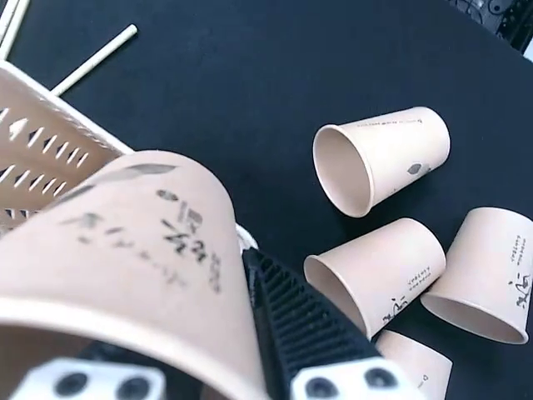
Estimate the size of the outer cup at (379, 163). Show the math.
Actual span ≈ 10.7 cm
Edge pixels: (317, 176), (449, 149)
Span in pixels = √((449 − 317)² + (176 − 149)²) = 135 px
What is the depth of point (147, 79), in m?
0.32
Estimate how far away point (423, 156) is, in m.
0.29
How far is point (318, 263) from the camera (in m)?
0.28
